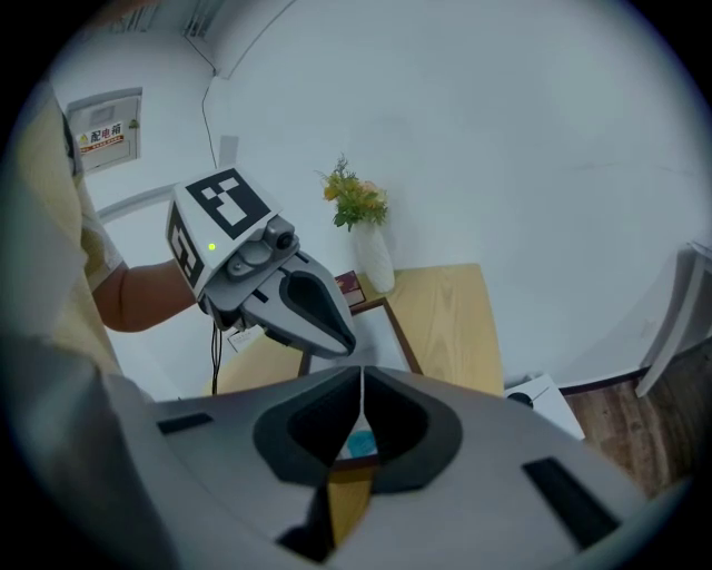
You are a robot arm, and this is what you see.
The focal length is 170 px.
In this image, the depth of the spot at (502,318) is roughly 0.44 m.
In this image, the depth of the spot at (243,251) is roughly 0.11 m.
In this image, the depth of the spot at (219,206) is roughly 0.09 m.
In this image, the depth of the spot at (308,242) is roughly 0.67 m.
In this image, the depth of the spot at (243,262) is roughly 0.11 m.
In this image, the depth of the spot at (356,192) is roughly 0.32 m.
